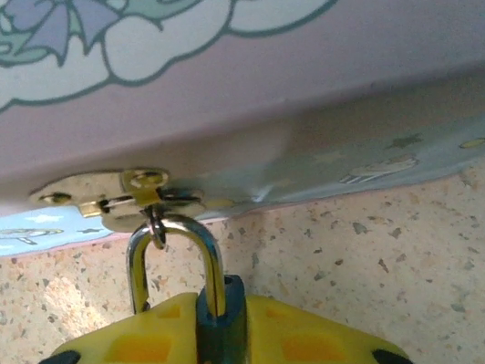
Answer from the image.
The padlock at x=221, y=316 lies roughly 13 millimetres from the fingertips.
